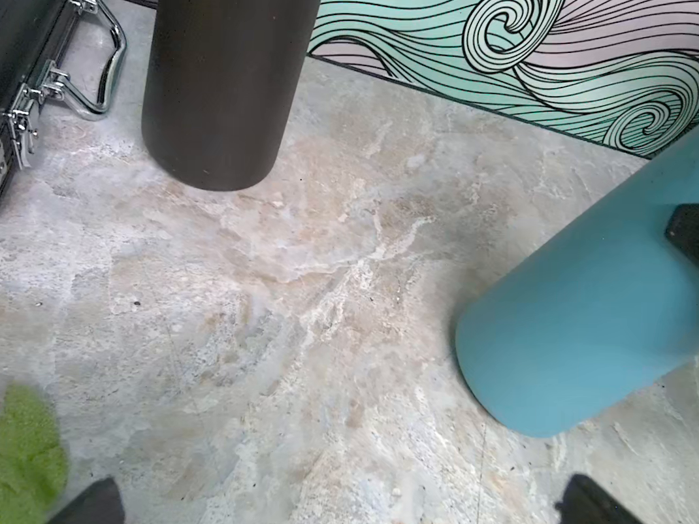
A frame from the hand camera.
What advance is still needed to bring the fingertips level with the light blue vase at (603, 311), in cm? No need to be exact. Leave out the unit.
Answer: 13
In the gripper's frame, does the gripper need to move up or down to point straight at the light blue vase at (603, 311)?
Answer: down
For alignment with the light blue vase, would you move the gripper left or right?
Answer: right
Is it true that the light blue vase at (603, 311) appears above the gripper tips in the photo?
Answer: yes
